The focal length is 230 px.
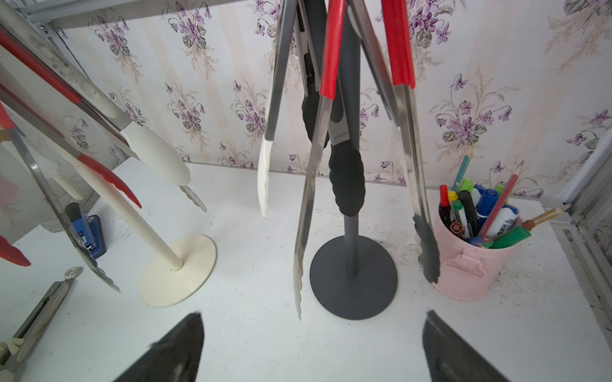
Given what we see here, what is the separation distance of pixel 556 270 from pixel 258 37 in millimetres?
625

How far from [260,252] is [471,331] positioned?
340mm

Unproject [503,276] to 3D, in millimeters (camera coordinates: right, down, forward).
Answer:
(296, 120, 347)

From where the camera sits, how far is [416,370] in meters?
0.283

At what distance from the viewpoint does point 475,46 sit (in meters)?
0.378

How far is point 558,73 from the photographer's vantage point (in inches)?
14.10

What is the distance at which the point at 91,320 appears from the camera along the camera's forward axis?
1.295 ft

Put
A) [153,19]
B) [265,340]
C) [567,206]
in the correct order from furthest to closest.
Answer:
[153,19] > [567,206] > [265,340]

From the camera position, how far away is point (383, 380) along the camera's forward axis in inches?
11.07

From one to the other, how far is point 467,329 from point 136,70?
0.861 m

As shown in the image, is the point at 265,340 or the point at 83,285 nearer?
the point at 265,340

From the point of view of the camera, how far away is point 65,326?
15.49 inches

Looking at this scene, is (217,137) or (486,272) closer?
(486,272)

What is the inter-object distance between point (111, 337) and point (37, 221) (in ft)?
1.709

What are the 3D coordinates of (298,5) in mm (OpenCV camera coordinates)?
(-5, -118, 161)

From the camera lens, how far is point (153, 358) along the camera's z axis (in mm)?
72

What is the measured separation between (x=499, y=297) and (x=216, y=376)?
0.403 metres

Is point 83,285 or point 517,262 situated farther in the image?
point 83,285

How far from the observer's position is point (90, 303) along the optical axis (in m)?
0.419

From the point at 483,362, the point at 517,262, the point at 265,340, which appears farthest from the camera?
the point at 517,262

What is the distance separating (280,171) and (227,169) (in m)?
0.148

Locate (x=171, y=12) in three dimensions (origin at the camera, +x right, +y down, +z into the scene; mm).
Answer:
(-283, -349, 499)

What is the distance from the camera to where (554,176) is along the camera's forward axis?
0.440 meters
